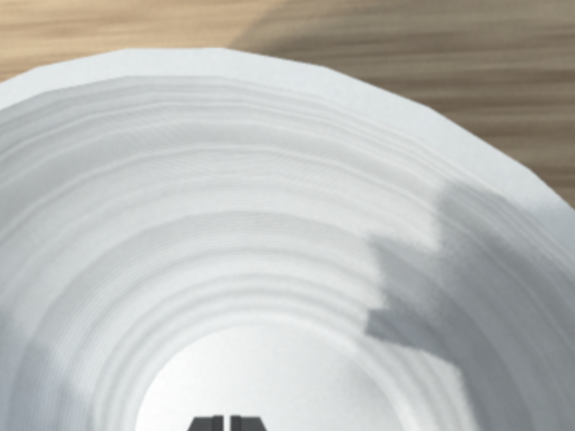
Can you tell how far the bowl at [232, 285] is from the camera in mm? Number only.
139
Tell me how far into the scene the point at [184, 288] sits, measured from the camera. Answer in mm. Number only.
141
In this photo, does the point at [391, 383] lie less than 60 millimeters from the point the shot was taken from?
Nope
